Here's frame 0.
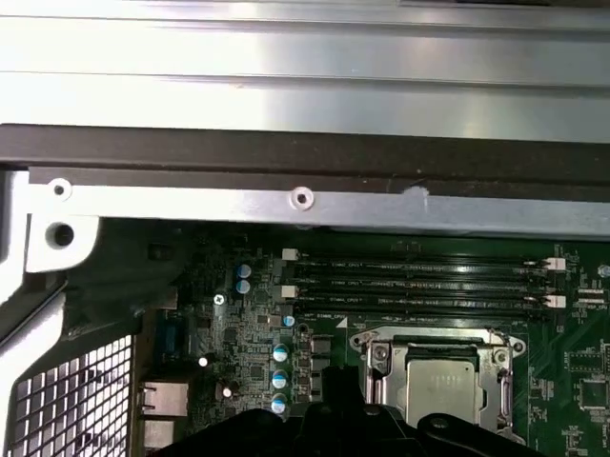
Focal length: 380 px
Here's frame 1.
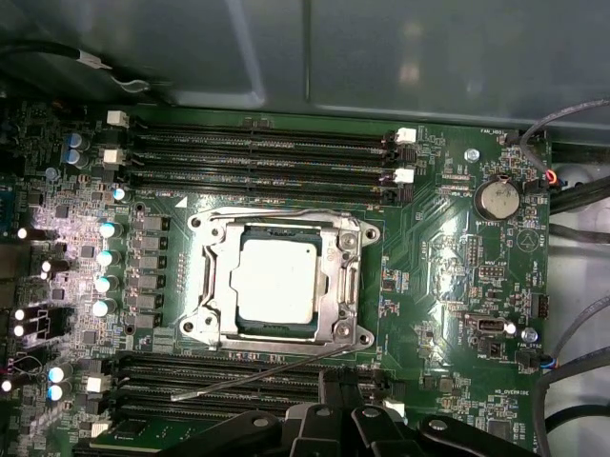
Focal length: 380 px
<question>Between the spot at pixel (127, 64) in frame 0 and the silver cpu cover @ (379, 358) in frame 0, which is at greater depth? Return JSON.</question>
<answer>{"answer": "spot at pixel (127, 64) in frame 0"}</answer>
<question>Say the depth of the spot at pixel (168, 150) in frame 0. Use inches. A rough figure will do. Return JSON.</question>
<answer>{"answer_in": 3}</answer>
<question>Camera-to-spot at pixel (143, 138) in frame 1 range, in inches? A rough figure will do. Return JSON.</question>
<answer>{"answer_in": 8}</answer>
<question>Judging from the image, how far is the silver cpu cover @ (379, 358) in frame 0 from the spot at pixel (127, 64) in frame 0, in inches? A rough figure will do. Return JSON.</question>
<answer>{"answer_in": 10}</answer>
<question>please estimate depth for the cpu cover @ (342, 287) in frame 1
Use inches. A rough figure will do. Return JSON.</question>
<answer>{"answer_in": 8}</answer>
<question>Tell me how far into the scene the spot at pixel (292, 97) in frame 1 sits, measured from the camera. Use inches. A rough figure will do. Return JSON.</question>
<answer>{"answer_in": 7}</answer>
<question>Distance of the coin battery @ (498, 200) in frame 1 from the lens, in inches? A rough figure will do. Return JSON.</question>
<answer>{"answer_in": 8}</answer>
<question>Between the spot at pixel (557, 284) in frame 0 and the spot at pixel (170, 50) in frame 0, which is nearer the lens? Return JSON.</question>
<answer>{"answer": "spot at pixel (557, 284) in frame 0"}</answer>
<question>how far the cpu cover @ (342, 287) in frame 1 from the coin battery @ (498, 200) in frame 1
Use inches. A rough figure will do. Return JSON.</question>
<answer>{"answer_in": 4}</answer>
